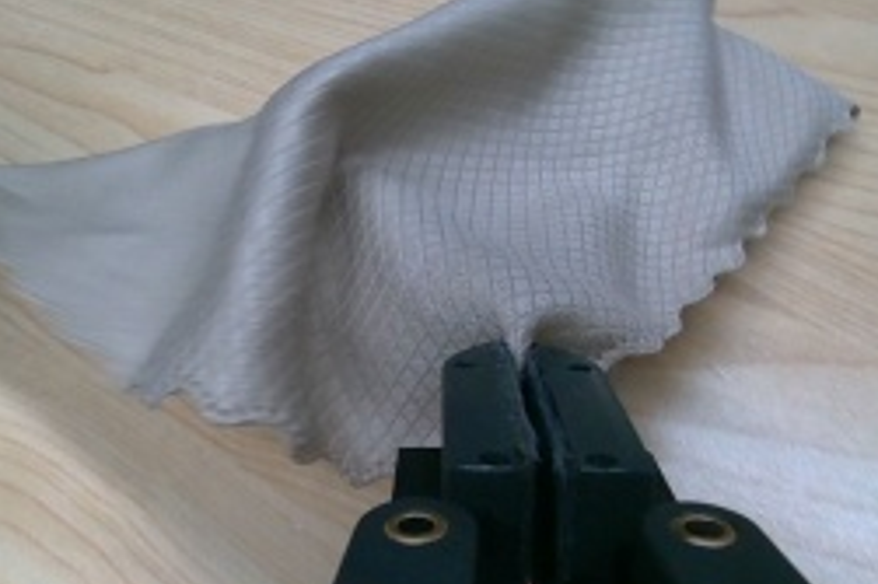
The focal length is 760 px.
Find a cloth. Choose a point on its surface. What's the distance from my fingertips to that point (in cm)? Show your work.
Where the fingertips would meet: pixel (513, 428), depth ≈ 11.2 cm
Cloth: pixel (508, 180), depth ≈ 16.5 cm
Ahead = object depth - fingertip depth = 16.5 - 11.2 = 5.3 cm
Right of the fingertips ≈ 0.3 cm
Down from the fingertips ≈ -5.1 cm
Total distance = √(ahead² + right² + down²) = √(5.3² + 0.3² + (-5.1)²) = 7.4 cm
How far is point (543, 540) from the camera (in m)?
0.085
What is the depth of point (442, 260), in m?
0.146
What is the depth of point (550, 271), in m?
0.153
